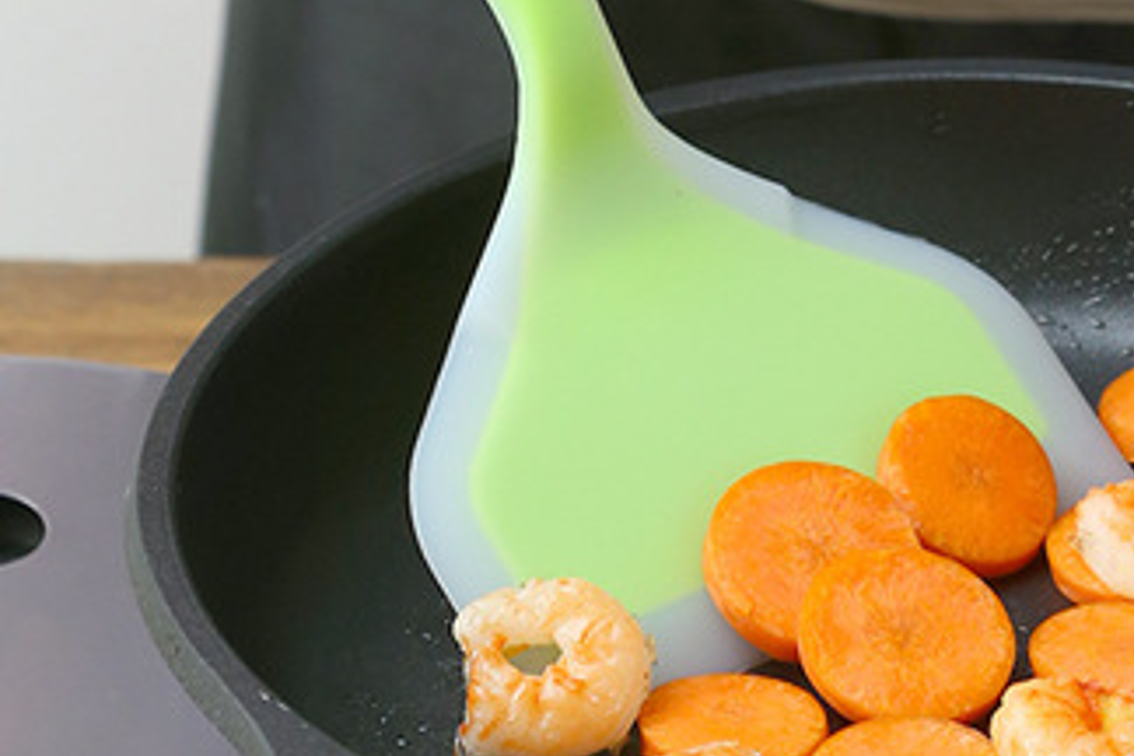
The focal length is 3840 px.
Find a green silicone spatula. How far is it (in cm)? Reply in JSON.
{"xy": [596, 208], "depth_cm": 70.6}
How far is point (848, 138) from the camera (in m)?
0.77
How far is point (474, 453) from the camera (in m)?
0.69
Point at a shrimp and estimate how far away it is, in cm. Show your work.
Position in the image: (547, 673)
Opposite edges: (456, 750), (628, 614)
Size in the image = √((628 - 456)² + (750 - 614)²) = 219 px
Actual size ≈ 3.7 cm
Depth = focal length × actual size / size in the image = 3840 × 3.7 / 219 = 64.9 cm
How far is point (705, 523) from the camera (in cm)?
69.6
